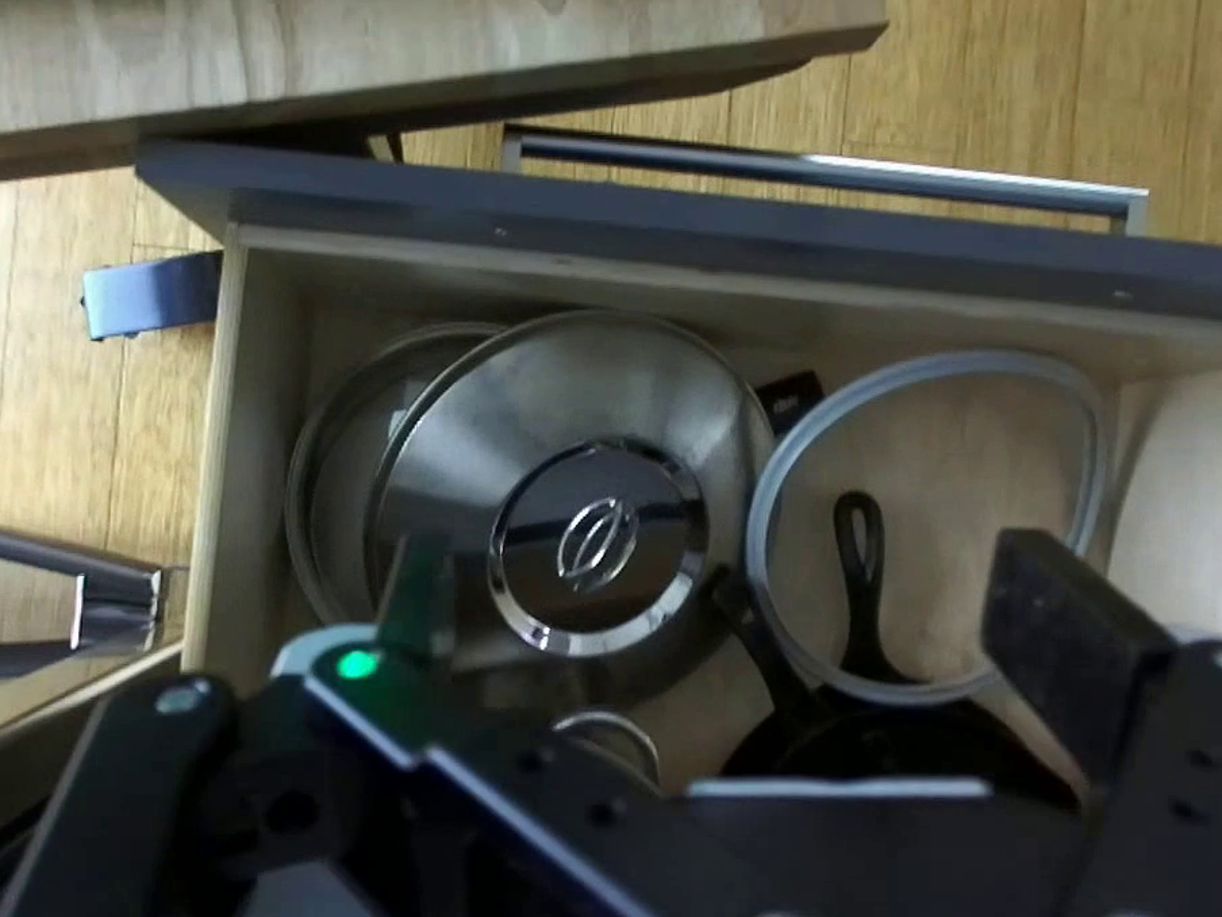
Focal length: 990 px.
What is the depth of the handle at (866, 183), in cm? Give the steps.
Physical span ≈ 32.6 cm
Endpoints: (503, 147), (1147, 211)
Apparent span = √((1147 - 503)² + (211 - 147)²) = 647 px
Distance from the camera = focal length · physical span / apparent span = 990 · 32.6 / 647 = 49.9 cm
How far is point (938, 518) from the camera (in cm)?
75.2
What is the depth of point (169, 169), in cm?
46.8
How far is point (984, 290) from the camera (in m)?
0.515
